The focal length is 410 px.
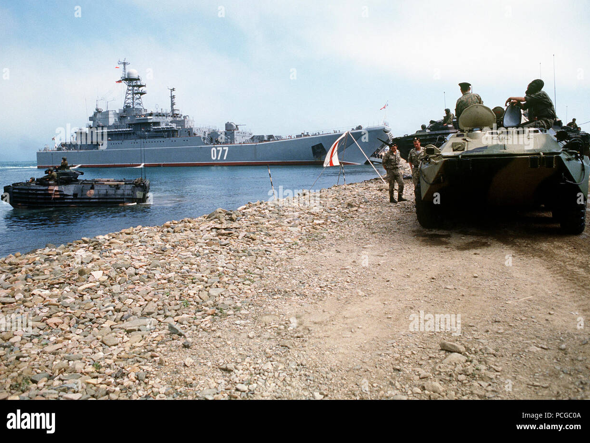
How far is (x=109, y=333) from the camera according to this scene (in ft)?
15.2

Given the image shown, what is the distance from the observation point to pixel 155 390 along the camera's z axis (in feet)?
11.0

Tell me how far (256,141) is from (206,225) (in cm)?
5245

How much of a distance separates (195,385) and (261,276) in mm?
2824

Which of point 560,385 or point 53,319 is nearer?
point 560,385

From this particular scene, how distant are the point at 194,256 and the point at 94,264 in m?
1.78

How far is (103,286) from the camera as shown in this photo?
618 centimetres

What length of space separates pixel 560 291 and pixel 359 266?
2537 mm

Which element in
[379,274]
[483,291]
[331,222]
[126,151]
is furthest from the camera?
[126,151]

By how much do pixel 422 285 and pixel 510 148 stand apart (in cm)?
320

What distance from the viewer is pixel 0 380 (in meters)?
3.71

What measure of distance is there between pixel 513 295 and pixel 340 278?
7.00 feet

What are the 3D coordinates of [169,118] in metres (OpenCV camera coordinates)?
(-20.09, -16.48, 65.76)

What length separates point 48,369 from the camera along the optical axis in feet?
12.8

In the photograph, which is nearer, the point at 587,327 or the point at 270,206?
the point at 587,327

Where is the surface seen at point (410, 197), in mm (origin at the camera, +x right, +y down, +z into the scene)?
(3640, -752, 12917)

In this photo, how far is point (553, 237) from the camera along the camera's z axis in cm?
663

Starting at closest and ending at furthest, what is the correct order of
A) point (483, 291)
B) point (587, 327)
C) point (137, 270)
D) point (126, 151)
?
1. point (587, 327)
2. point (483, 291)
3. point (137, 270)
4. point (126, 151)

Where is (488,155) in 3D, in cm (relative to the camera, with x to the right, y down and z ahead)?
(302, -103, 643)

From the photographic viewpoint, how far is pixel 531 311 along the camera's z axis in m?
3.99

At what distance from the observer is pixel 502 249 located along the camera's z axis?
6.23m

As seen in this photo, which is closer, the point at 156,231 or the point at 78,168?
the point at 156,231
